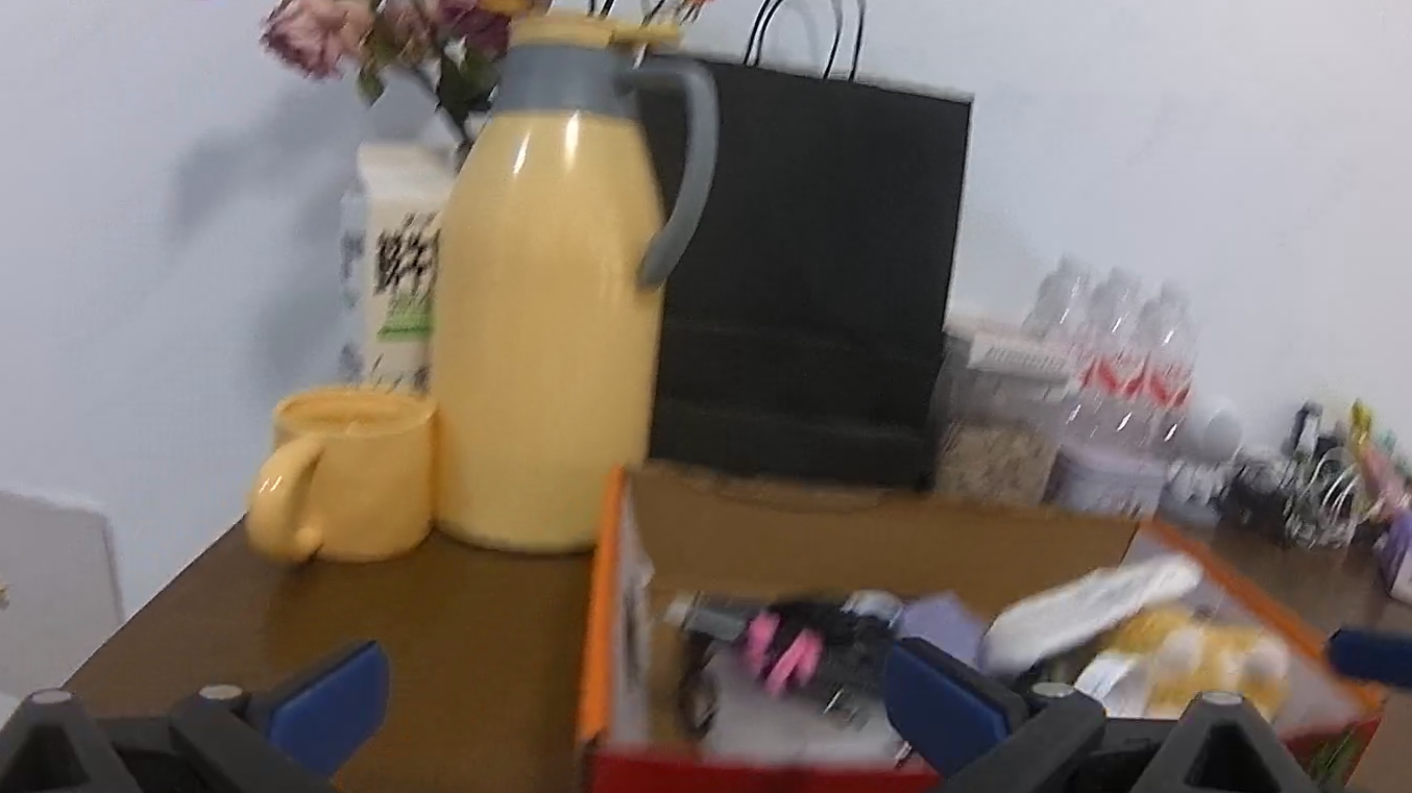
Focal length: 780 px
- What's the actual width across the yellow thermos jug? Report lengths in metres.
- 0.130 m
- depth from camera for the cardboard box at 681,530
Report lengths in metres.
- 0.405 m
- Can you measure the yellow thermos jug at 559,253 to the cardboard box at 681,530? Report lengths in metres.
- 0.161 m
